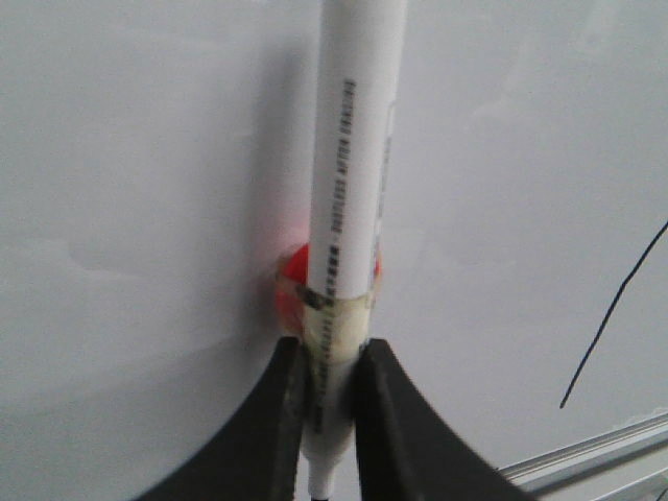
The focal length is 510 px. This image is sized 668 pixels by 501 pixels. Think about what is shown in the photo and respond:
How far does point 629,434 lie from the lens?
0.967ft

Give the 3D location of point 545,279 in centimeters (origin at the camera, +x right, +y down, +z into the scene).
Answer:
(8.0, 1.9, 19.8)

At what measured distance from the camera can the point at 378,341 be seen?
0.11m

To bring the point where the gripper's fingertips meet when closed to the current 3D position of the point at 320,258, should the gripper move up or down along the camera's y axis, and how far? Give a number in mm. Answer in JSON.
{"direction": "up", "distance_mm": 28}

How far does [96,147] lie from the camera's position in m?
0.10

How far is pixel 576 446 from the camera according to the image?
0.890 ft

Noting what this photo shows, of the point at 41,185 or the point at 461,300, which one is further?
the point at 461,300

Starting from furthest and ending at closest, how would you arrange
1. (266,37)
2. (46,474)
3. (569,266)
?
(569,266) → (46,474) → (266,37)

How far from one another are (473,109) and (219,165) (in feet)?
0.24

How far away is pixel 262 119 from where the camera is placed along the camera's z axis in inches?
4.49

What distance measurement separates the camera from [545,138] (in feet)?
0.53

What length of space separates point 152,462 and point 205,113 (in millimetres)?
102

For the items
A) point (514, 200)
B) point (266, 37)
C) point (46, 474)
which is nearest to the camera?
point (266, 37)

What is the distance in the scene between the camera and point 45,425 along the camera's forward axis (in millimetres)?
127

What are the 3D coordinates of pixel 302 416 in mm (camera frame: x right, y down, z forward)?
(-6, 33, 91)

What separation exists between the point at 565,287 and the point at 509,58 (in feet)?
0.34

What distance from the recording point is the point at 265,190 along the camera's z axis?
0.402ft

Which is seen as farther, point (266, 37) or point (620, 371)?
point (620, 371)

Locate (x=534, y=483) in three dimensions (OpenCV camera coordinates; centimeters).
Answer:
(10.0, 12.7, 26.0)

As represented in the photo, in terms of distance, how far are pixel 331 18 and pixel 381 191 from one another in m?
0.03

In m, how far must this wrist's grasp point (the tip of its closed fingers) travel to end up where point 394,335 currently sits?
0.06

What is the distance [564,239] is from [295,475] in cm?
14.4

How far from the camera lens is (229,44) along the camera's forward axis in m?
0.10

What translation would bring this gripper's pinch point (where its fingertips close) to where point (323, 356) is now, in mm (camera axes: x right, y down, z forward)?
(-2, -7, -13)

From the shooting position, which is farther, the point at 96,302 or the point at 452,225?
the point at 452,225

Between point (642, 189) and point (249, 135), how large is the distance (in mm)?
161

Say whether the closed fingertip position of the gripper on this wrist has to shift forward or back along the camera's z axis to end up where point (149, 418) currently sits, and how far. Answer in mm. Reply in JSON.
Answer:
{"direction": "forward", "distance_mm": 23}
